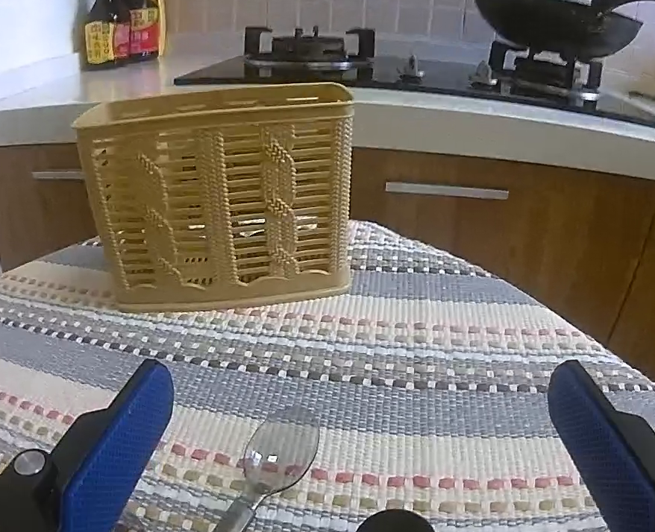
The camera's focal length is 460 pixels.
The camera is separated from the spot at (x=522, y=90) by 56.9 centimeters.
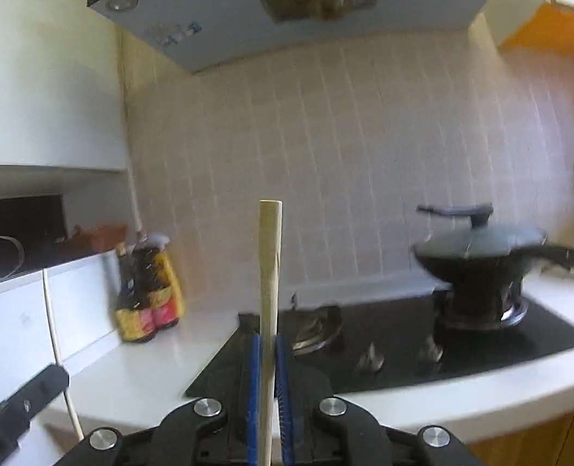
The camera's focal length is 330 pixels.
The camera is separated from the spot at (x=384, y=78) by 85.8 centimeters.
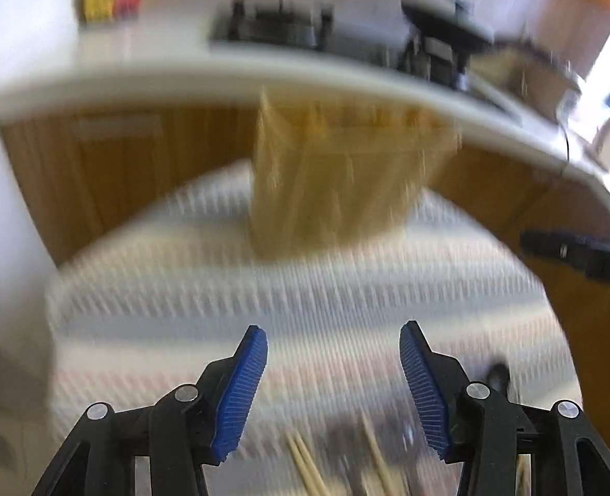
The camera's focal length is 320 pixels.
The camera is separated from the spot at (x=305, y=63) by 41.5 centimeters.
